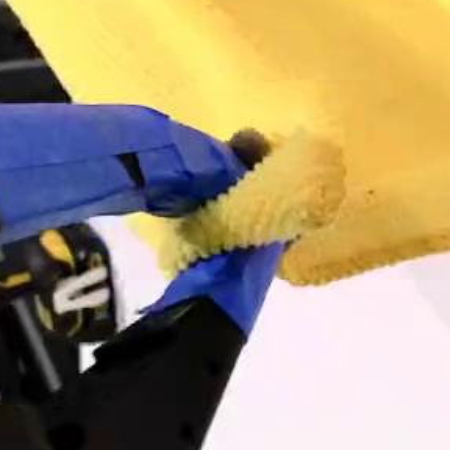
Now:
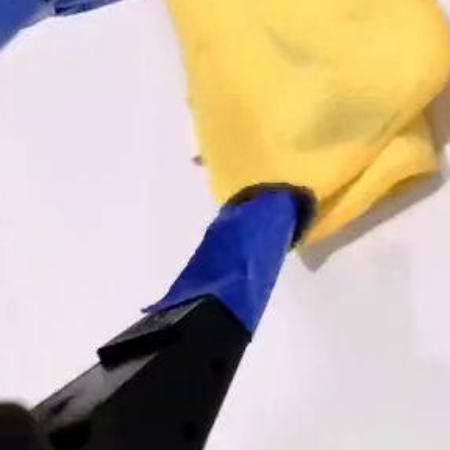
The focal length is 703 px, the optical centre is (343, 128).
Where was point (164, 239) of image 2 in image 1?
[433, 315]
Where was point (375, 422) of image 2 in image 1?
out of view
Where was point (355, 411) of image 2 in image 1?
out of view
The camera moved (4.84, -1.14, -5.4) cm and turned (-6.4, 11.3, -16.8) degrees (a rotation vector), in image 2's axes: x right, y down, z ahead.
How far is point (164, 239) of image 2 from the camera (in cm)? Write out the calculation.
In image 1: (433, 315)
Lens distortion: small
Without the rotation = (433, 315) rotated by (6.4, -11.3, 16.8) degrees = (250, 232)
Shift in x = 250 - 164 = 86 px
Pixels from centre = 250 - 343 = -93 px
Depth = (focal length * move right - pixels from centre * move ahead) / shift = (703 * 4.84 - (-93) * (-5.4)) / 86 = (3402.52 - 502.2) / 86 = 2900.32 / 86 = 33.7 cm
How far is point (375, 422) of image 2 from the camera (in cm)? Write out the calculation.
In image 1: out of view, so can't triangulate
Depth by eye ≈ 25.1 cm
